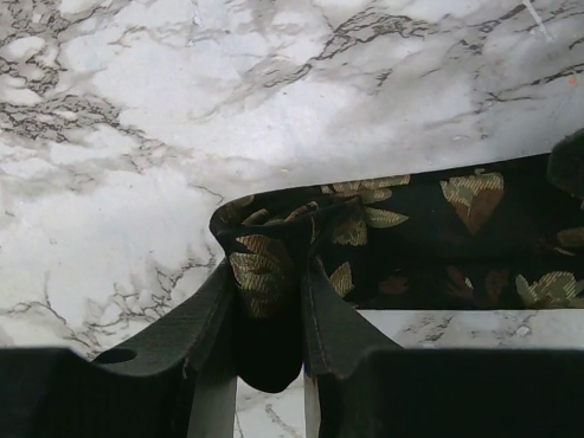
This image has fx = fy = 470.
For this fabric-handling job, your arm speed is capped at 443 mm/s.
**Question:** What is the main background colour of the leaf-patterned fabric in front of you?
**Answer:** The fabric's background is black.

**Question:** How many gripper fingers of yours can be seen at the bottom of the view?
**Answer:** Two

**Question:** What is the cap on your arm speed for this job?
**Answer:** 443 mm/s

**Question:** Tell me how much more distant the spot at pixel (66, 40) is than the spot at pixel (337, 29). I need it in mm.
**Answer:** 31 millimeters

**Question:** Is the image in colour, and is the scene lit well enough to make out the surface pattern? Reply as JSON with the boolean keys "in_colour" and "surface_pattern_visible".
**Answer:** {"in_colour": true, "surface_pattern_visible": true}

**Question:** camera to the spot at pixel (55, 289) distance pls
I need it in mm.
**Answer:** 232 millimeters

